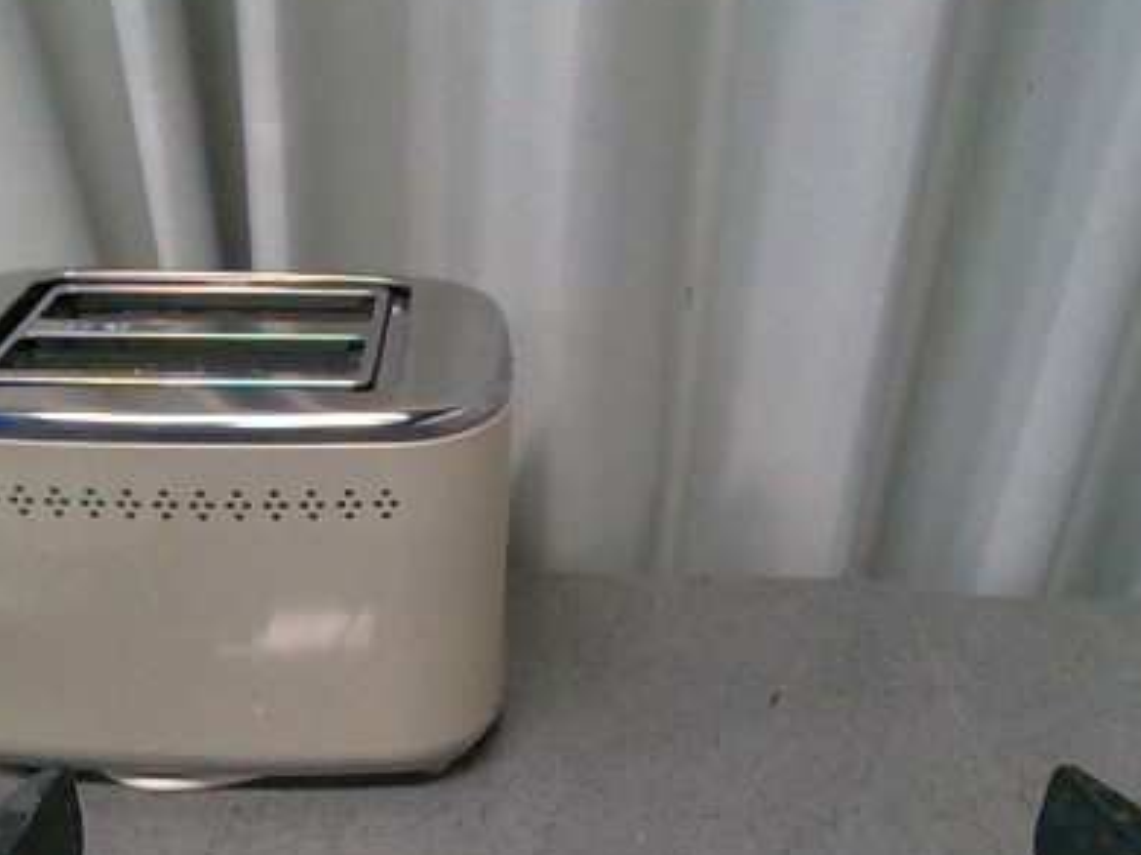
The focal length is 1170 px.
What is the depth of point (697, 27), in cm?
55.5
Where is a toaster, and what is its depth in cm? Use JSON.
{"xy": [200, 505], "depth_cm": 42.6}
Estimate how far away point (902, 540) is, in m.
0.679
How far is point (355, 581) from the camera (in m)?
0.444
